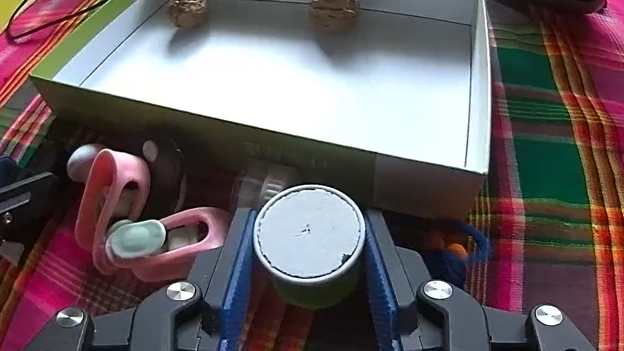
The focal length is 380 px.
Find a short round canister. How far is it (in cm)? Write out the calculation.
Position in the image: (308, 234)
Endpoints: (253, 237), (361, 253)
Span in the image = √((361 - 253)² + (253 - 237)²) = 109 px
True span ≈ 3.2 cm
Distance from the camera = focal length · true span / span in the image = 380 · 3.2 / 109 = 11.2 cm
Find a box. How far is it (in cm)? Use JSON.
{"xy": [379, 110], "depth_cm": 18.0}
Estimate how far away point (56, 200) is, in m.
0.15
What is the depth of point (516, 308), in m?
0.11
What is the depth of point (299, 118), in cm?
18.2
